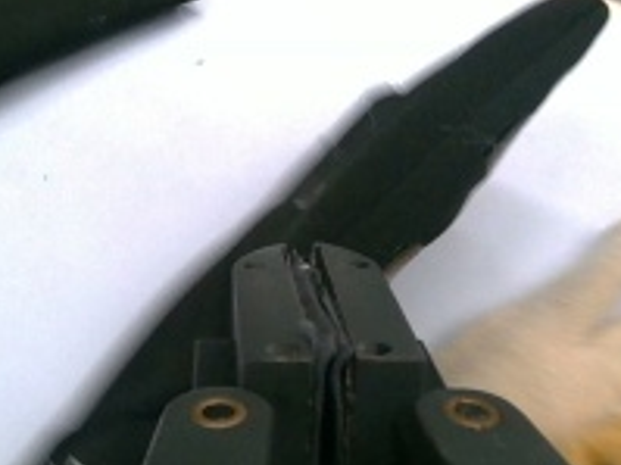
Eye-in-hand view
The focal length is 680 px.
[request] Point <454, 301> closer than 19 inches to the lens? Yes or no?
[reply] yes
[request] Distance to point <347, 104> exceeds distance to point <32, 335> by how much in inches?
[reply] approx. 2.7 inches
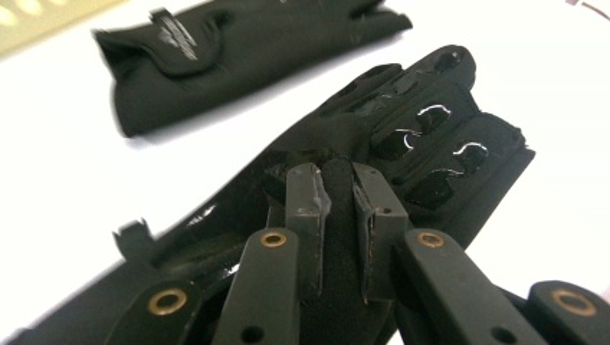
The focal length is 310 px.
[request] Point <107, 216> closer than 2 inches to the lens? Yes or no?
[reply] no
[request] Distance to point <581, 102> exceeds distance to point <101, 246> by how much in inches?
[reply] approx. 1.7 inches
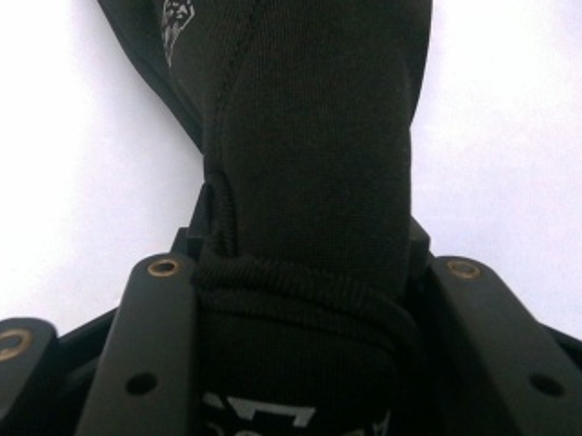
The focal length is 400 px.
[request] Point <366, 376> closer than 1 inch to the lens? Yes or no?
[reply] no
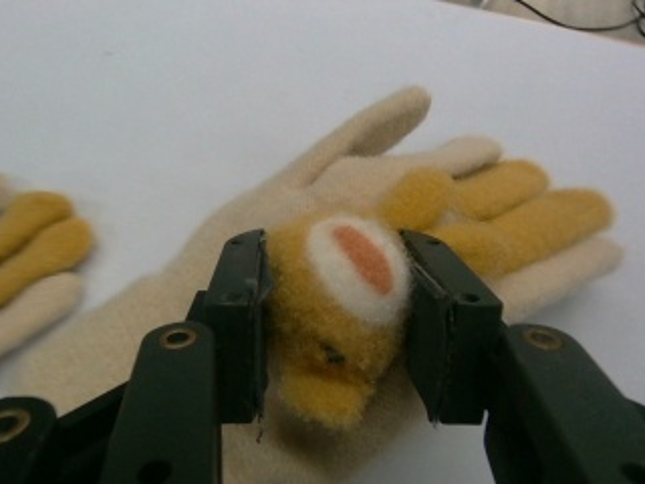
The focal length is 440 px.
[request] Point <605, 59> closer than 4 inches to the lens? Yes or no?
[reply] no
